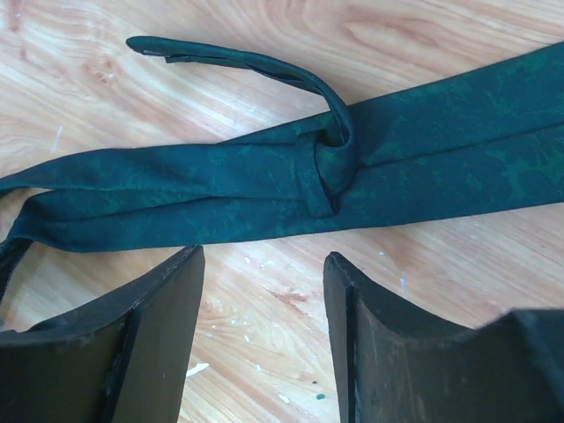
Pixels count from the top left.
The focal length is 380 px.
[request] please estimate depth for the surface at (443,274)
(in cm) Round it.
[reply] Its depth is about 20 cm.
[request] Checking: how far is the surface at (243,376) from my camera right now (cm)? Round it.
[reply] About 26 cm.
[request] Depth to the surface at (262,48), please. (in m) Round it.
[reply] Maybe 0.21 m.
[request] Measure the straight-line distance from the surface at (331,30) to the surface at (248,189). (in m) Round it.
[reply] The distance is about 0.10 m.
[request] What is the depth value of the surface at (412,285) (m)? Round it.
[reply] Looks like 0.21 m.
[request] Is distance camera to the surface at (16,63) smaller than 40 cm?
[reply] Yep
